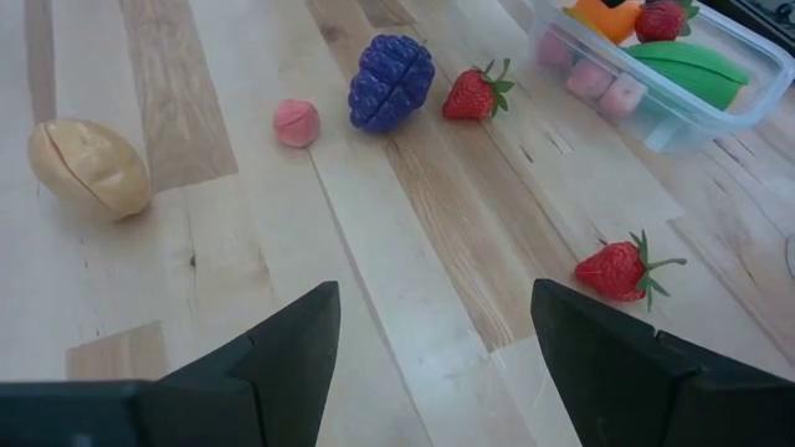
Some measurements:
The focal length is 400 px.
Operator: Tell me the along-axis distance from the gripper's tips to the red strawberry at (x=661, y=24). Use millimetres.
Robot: Something like 230 mm.
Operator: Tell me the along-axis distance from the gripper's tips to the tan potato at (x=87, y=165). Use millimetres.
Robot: Something like 85 mm.
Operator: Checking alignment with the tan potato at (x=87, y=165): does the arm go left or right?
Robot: Confirmed: left.
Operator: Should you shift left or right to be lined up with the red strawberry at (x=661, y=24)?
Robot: Pretty sure it's right.
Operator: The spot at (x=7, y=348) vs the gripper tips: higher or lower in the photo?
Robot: In the photo, the spot at (x=7, y=348) appears lower than the gripper tips.
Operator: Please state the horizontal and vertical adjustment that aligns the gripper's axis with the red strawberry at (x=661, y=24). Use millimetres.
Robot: You'd move 182 mm right and 92 mm up.
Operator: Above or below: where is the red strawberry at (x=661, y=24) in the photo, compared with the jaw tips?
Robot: The red strawberry at (x=661, y=24) appears above the jaw tips in the photo.
